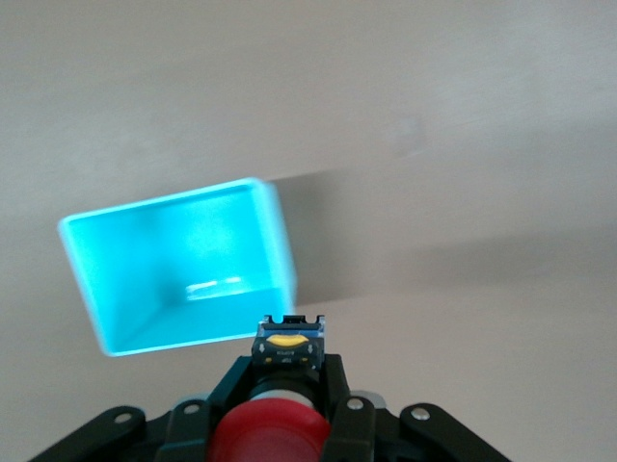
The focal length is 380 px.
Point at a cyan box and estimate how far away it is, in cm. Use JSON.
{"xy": [145, 279], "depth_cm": 33.1}
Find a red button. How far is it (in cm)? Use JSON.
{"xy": [268, 435], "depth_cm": 10.4}
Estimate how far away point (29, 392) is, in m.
0.38
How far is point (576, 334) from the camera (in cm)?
31.1
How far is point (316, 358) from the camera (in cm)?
14.1
